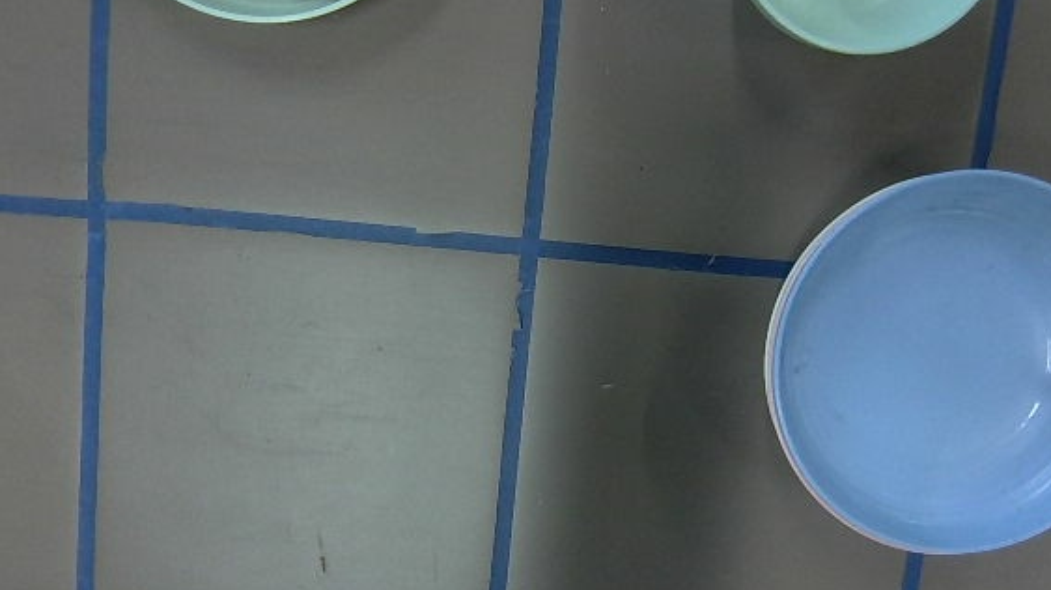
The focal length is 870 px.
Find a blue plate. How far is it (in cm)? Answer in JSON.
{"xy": [949, 357], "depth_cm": 48.7}
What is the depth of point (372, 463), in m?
0.502
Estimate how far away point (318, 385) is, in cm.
49.6
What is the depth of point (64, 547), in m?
0.510
